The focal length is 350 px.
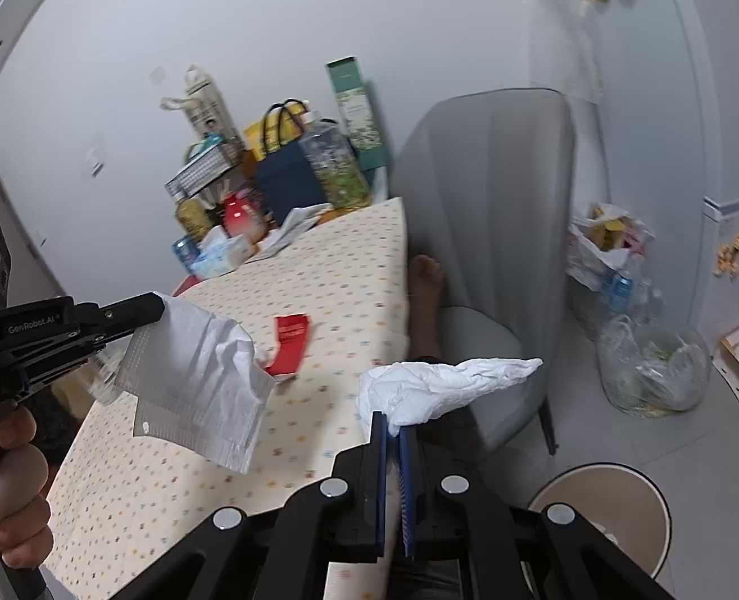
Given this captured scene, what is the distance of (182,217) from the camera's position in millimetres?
906

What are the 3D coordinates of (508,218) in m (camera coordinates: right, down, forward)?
(0.235, -0.144, 0.545)

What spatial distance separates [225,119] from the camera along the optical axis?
37.06 inches

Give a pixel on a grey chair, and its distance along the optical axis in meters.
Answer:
(500, 227), 0.582 meters

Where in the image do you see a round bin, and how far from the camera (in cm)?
(612, 507), 40.7 cm

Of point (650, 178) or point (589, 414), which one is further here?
point (589, 414)

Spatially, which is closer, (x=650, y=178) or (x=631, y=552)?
(x=631, y=552)

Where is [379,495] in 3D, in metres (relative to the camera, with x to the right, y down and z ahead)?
(0.002, 0.048, 0.075)

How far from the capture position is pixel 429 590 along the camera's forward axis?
0.735 ft

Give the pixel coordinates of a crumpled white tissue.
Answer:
(444, 381)

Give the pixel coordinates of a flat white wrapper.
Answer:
(196, 389)

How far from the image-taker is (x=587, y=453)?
2.467 feet

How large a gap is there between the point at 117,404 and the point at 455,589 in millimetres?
623

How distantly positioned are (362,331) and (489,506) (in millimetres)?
300

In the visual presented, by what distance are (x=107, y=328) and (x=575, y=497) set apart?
646 mm

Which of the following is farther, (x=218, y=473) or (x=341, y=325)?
(x=341, y=325)

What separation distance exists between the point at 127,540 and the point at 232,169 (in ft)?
3.308

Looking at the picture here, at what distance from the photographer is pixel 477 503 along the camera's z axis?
0.064 meters

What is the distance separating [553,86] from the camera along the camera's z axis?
80.8 centimetres

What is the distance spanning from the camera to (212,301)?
2.102 feet

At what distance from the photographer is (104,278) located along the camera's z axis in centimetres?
136.1
